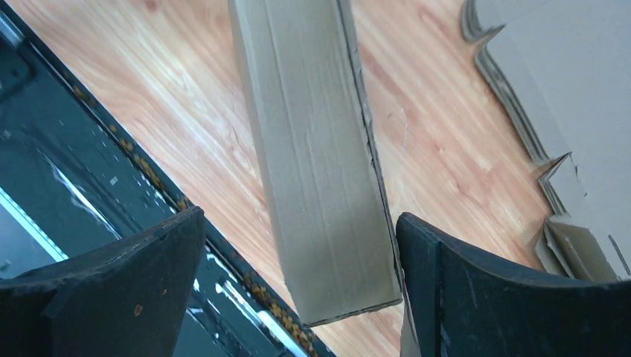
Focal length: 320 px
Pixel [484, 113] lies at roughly 0.398 m from the camera.
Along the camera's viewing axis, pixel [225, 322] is 0.363 m out.
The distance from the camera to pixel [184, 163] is 0.360 m.
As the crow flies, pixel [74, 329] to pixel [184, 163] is 0.309 m.
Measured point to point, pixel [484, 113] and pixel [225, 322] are 0.401 m apart.
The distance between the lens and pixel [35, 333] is 0.061 m.
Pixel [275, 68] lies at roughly 0.179 m from the camera.
